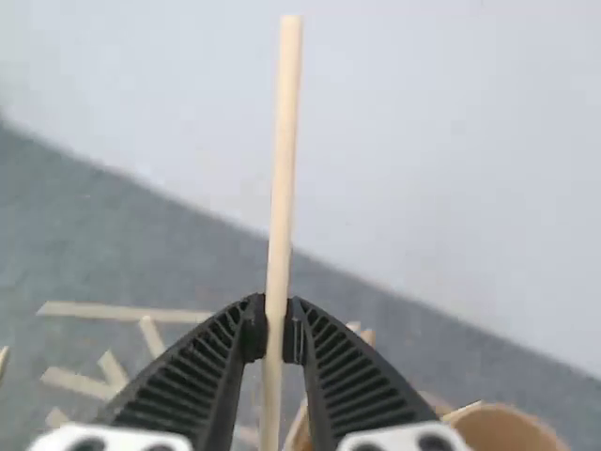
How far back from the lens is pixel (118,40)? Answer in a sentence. Relative to the camera, pixel (118,40) sits at a depth of 46.0 cm.
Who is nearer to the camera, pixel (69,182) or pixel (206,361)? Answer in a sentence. The nearer to the camera, of pixel (69,182) and pixel (206,361), is pixel (206,361).
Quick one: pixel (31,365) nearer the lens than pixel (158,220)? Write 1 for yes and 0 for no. 1
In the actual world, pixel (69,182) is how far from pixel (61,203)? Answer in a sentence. Measured point to point, pixel (69,182) and pixel (61,203) are 3.5 cm apart.
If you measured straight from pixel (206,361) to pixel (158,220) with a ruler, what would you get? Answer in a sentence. The segment joining pixel (206,361) and pixel (158,220) has a length of 43.4 cm.
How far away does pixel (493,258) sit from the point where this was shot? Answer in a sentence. From the lens, pixel (493,258) is about 47.1 cm away.
